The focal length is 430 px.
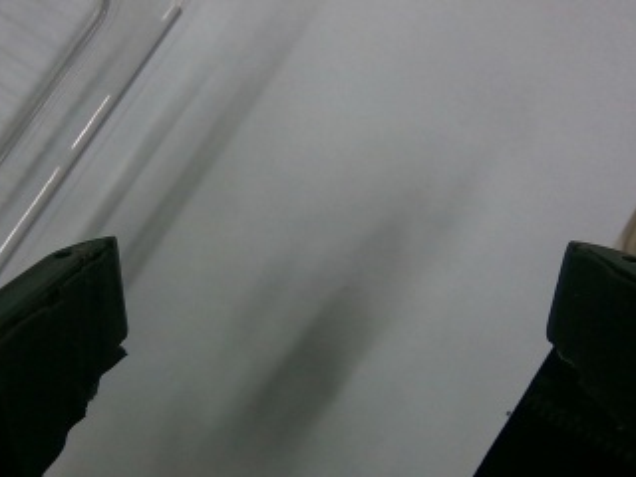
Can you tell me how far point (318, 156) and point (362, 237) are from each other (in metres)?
0.034

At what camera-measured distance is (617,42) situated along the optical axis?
6.76 inches

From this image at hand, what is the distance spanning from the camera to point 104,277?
0.079 meters

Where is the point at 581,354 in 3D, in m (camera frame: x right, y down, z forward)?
(0.050, 0.022, 0.085)

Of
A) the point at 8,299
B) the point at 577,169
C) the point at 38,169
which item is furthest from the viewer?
the point at 577,169

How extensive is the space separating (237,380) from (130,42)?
0.126 m

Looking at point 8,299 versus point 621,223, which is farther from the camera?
point 621,223

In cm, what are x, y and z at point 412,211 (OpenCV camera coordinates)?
(3.4, -1.0, 16.0)

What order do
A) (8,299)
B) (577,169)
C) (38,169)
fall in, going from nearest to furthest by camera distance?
1. (8,299)
2. (38,169)
3. (577,169)

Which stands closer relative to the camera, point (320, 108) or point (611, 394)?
point (611, 394)

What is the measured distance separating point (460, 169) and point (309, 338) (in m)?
0.083

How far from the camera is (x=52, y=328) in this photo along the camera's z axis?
0.065 m

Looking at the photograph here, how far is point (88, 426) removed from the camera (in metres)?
0.146

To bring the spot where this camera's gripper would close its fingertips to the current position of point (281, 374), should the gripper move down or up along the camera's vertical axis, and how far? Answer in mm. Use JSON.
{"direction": "down", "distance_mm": 41}

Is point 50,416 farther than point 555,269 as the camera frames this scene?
No

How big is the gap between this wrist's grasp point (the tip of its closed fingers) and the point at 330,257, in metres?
0.043

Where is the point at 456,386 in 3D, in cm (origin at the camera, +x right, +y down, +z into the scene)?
(5.0, 5.4, 16.0)

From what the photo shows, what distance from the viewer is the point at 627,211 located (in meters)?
0.169

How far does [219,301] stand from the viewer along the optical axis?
152 mm

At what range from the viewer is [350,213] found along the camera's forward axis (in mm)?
158

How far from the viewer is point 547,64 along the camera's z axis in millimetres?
168

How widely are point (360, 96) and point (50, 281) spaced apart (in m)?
0.125

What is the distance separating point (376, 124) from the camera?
0.160 metres

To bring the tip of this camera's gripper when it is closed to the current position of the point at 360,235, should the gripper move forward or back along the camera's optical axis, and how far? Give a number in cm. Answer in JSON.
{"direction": "forward", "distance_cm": 4.4}

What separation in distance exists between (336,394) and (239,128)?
10.2cm

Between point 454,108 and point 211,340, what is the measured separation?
12.3cm

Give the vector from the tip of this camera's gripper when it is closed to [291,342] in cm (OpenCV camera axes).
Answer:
(-1.4, 3.0, 4.0)
